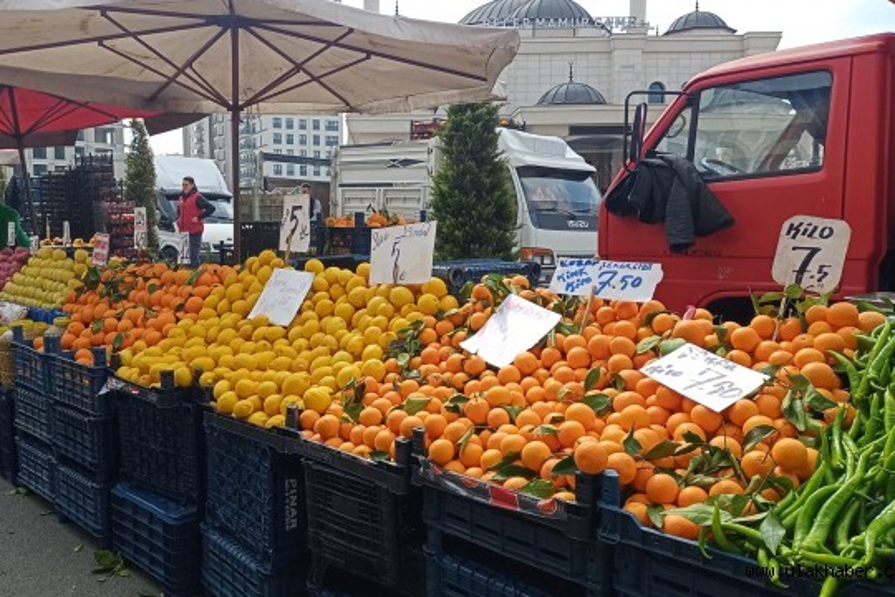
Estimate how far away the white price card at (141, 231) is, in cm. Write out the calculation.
Endpoints: (140, 207), (141, 250)
Physical size ≈ 37.3 cm
Size in pixels = √((141 - 140)² + (250 - 207)²) = 43 px
Focal length ≈ 810 px
Distance from the camera = focal length × physical size / size in pixels = 810 × 37.3 / 43 = 702.6 cm
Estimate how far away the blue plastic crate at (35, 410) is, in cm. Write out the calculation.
Endpoints: (16, 384), (50, 444)
Physical size ≈ 42.6 cm
Size in pixels = √((50 - 16)² + (444 - 384)²) = 69 px
Distance from the camera = focal length × physical size / size in pixels = 810 × 42.6 / 69 = 500.1 cm
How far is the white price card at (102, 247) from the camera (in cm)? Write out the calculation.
Endpoints: (102, 232), (99, 266)
Physical size ≈ 25.3 cm
Size in pixels = √((102 - 99)² + (266 - 232)²) = 34 px
Distance from the camera = focal length × physical size / size in pixels = 810 × 25.3 / 34 = 602.7 cm
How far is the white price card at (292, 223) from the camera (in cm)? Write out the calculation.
Endpoints: (298, 193), (293, 253)
Physical size ≈ 36.6 cm
Size in pixels = √((298 - 293)² + (253 - 193)²) = 60 px
Distance from the camera = focal length × physical size / size in pixels = 810 × 36.6 / 60 = 494.1 cm
